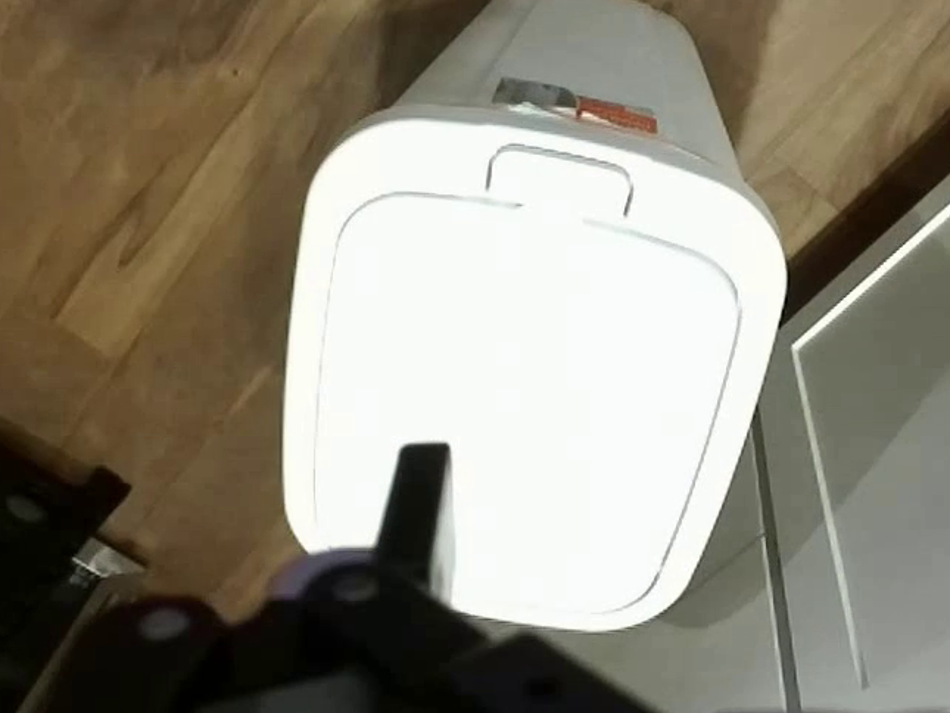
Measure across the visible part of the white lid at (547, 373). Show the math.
True span ≈ 31.2 cm
Endpoints: (291, 329), (749, 408)
Span in the image = √((749 − 291)² + (408 − 329)²) = 465 px
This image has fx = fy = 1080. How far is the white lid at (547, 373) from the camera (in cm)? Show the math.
Depth = focal length × true span / span in the image = 1080 × 31.2 / 465 = 72.5 cm
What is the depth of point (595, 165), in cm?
64.1
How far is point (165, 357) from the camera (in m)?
1.460
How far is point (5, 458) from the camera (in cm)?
153.7
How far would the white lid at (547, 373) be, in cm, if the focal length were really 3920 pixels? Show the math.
Depth = focal length × true span / span in the image = 3920 × 31.2 / 465 = 263.0 cm
